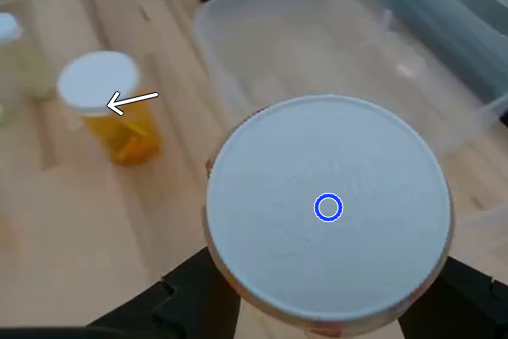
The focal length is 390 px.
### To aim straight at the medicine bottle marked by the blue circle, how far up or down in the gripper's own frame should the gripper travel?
About 2.7 centimeters up.

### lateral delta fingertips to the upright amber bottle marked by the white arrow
It's 10.8 centimeters to the left.

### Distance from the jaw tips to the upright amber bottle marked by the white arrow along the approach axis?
Looks like 12.0 centimeters.

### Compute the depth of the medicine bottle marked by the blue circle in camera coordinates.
Roughly 6.9 centimeters.

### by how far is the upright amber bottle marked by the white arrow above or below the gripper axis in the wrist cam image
2.0 centimeters up in the wrist view.

